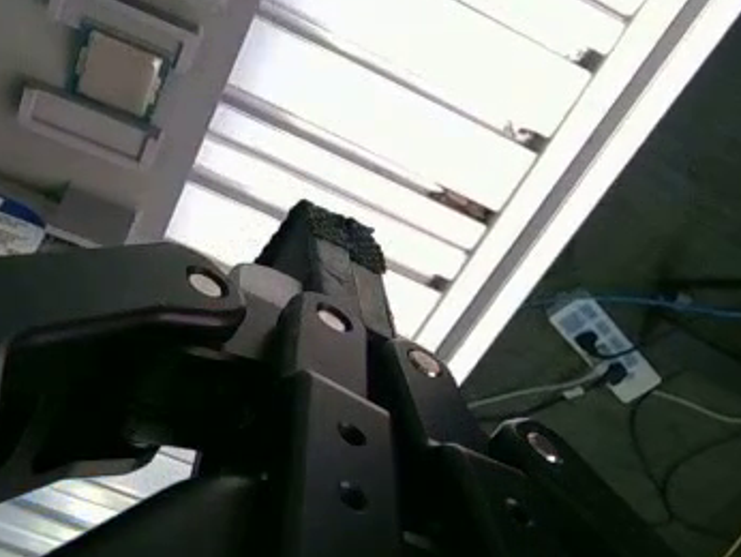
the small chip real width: 35 millimeters
